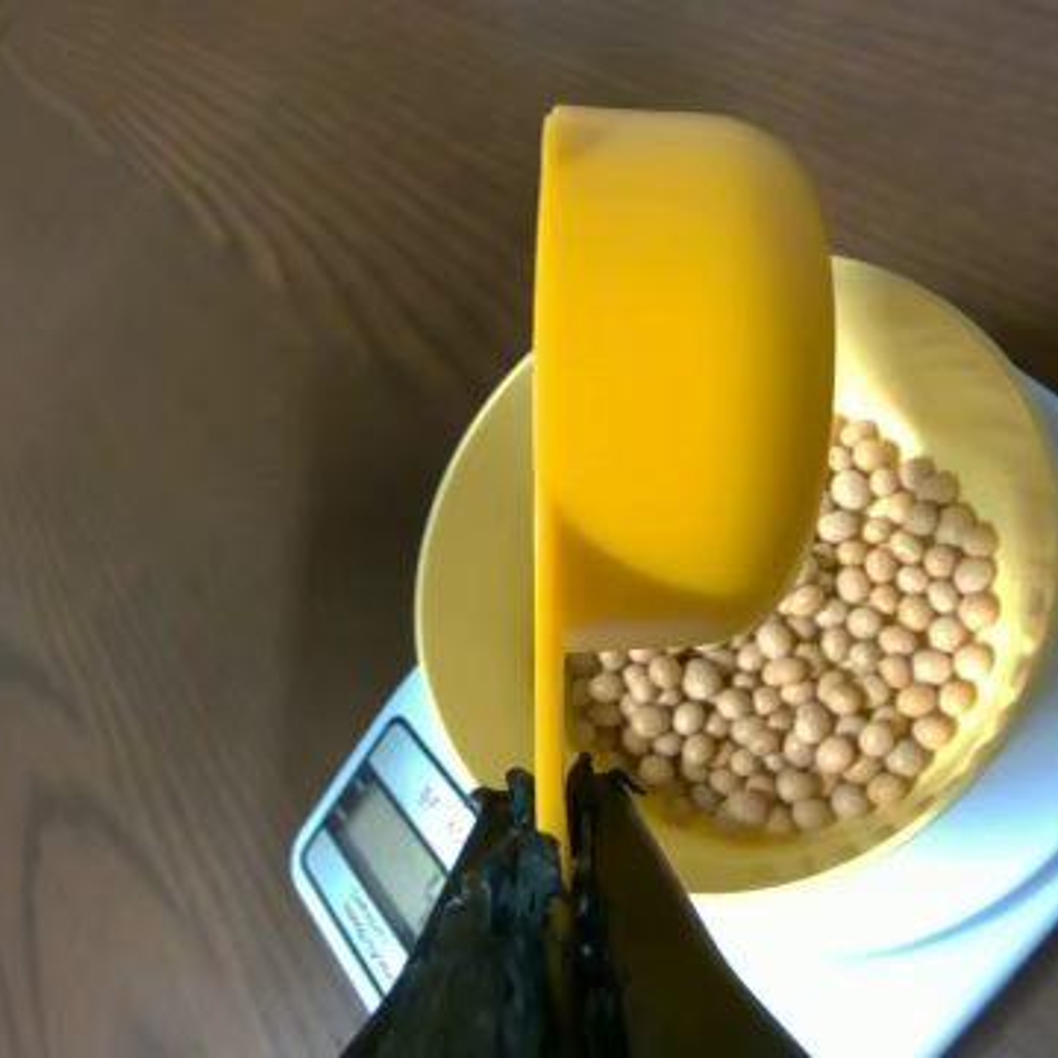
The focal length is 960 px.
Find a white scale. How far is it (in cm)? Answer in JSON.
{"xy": [900, 941], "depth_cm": 17.6}
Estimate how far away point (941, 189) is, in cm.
26.4
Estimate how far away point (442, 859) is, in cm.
24.6
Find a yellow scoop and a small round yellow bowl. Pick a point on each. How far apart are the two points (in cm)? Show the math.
Yellow scoop: pixel (686, 260), depth: about 9.6 cm
Small round yellow bowl: pixel (927, 377), depth: about 16.5 cm
Gap in the image plane: about 5.3 cm
Depth gap = 16.5 - 9.6 = 6.9 cm
Total distance = sqrt(gap in the image plane^2 + depth gap^2) = sqrt(5.3^2 + 6.9^2) = 8.7 cm
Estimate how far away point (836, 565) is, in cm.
18.7
